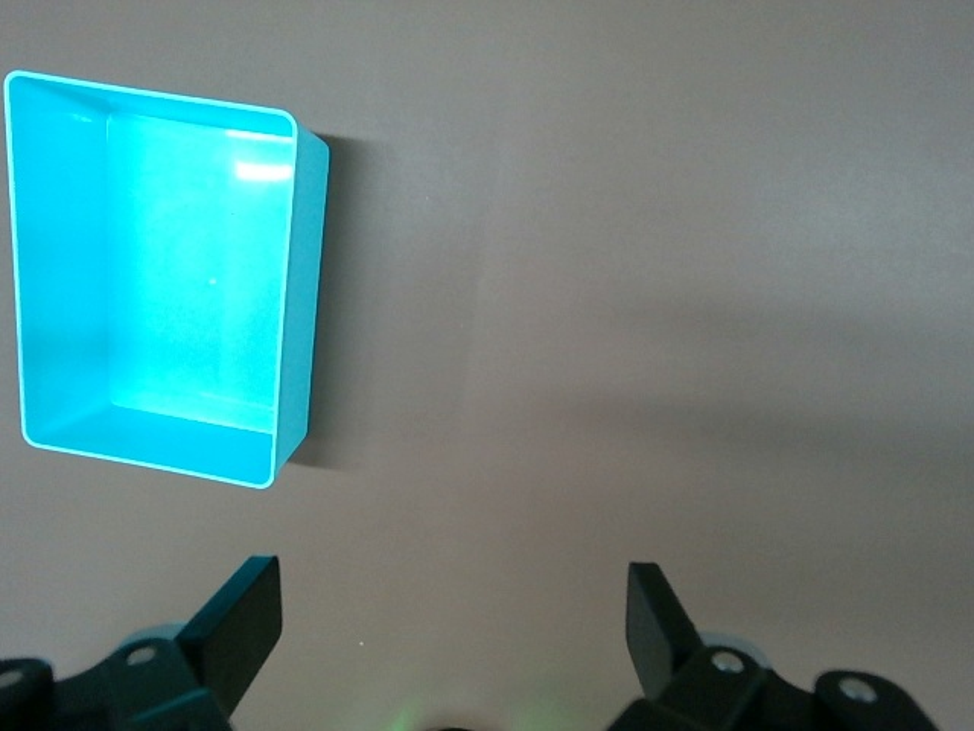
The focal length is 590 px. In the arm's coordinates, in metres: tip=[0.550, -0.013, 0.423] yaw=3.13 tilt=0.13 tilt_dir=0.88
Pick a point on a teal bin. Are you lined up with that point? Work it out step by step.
Teal bin: pixel (297, 305)
Spot straight below the gripper: (518, 351)
Gap right in the image: about -0.197 m
Gap up in the image: about 0.054 m
Image right, in the arm's axes = (cos(yaw), sin(yaw)) = (cos(3.13), sin(3.13)) = (-1.000, 0.012)
Image up, in the arm's axes = (-sin(yaw), cos(yaw)) = (-0.012, -1.000)
Move = gap right * image right + gap up * image up = -0.197 * (-1.000, 0.012) + 0.054 * (-0.012, -1.000) = (0.196, -0.056) m
New position = tip + move = (0.550, -0.013) + (0.196, -0.056) = (0.746, -0.069) m
Length of the move = sqrt(0.196^2 + (-0.056)^2) = 0.204 m
Lined up (within 0.02 m)? 0.204 >= 0.02, so no
